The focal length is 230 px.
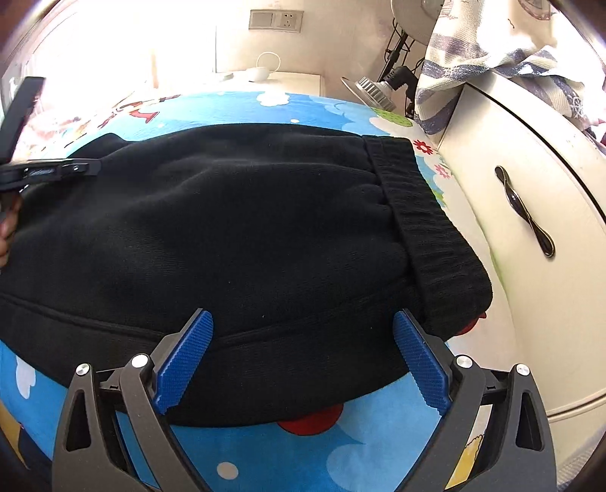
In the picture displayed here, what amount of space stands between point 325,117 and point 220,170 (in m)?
0.243

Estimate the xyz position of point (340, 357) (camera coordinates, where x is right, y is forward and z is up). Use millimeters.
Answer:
(17, 106, -52)

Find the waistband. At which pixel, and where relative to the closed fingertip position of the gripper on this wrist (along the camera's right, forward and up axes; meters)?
(420, 223), offset (0.069, -0.001, 0.053)

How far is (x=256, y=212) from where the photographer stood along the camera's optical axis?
130 millimetres

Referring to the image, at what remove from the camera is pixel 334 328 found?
0.362 ft

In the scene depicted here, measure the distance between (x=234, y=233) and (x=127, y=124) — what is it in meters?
0.378

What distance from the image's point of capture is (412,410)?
11.0 centimetres

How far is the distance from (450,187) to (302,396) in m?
0.290

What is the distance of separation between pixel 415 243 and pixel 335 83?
0.783 m

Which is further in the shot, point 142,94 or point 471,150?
point 142,94

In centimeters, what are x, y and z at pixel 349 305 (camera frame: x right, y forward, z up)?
(2.3, 11.4, -2.7)

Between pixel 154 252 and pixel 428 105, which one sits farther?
pixel 428 105

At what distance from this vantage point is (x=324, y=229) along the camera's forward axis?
5.17 inches

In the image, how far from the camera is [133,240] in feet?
0.395

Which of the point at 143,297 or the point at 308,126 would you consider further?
the point at 308,126

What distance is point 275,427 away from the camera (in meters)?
0.100

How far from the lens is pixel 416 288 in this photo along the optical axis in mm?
114

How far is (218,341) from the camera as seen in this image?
4.18 inches
